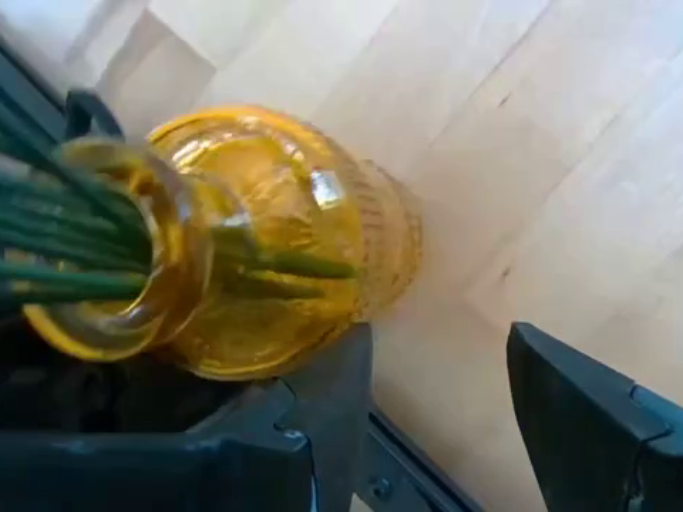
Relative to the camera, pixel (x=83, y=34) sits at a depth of 232 mm.
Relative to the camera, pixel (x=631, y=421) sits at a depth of 58 mm.
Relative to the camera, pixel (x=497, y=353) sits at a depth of 180 mm.
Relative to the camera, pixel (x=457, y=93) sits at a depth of 178 mm.
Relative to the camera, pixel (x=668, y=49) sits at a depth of 154 mm.
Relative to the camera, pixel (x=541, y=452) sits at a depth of 81 mm.
